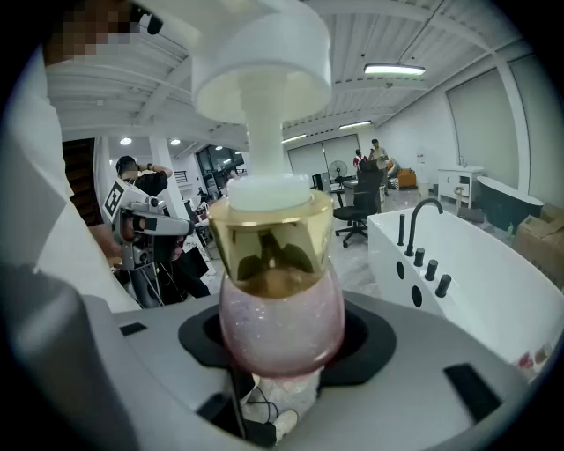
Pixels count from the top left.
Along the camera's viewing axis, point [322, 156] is 5.9 metres out.
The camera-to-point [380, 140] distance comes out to 4.8 metres.
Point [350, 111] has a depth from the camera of 3.4 metres.
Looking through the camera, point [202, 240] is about 2.5 metres away.
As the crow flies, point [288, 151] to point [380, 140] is 4.4 metres.
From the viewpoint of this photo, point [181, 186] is 7.4 metres away.
